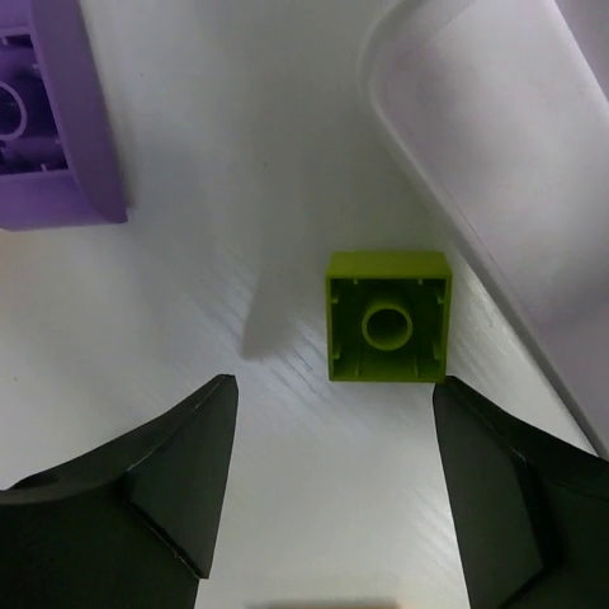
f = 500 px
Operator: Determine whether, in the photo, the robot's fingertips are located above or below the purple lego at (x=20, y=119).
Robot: below
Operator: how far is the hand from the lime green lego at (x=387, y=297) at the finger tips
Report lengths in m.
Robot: 0.035
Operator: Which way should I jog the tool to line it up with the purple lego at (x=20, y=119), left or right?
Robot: left
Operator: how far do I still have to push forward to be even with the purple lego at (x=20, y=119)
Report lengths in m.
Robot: 0.032
